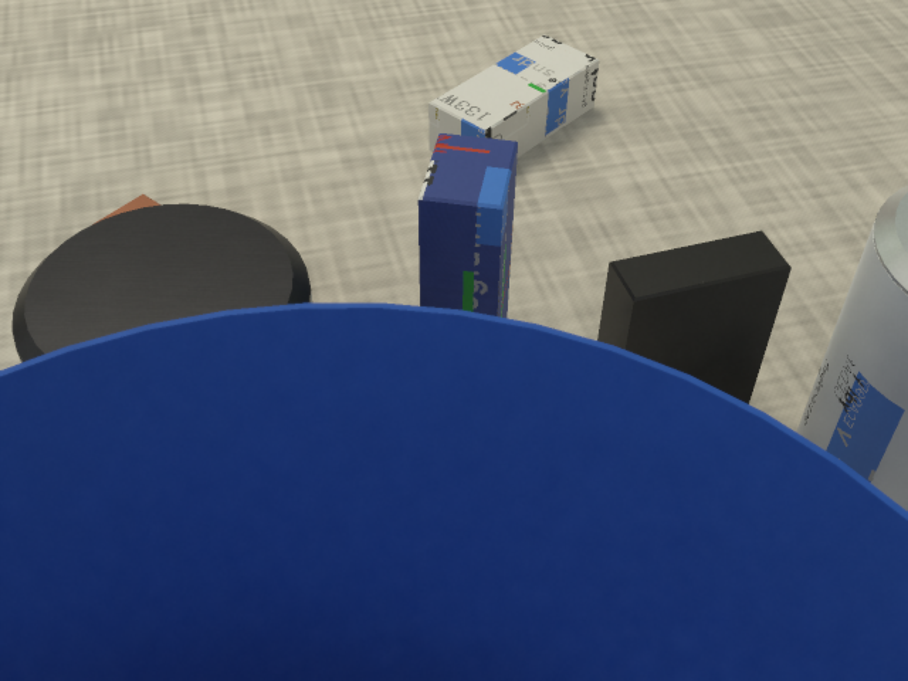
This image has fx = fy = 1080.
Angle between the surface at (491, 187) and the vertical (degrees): 90
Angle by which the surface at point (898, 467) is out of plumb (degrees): 0
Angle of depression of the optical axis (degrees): 46
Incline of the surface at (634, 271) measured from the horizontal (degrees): 0
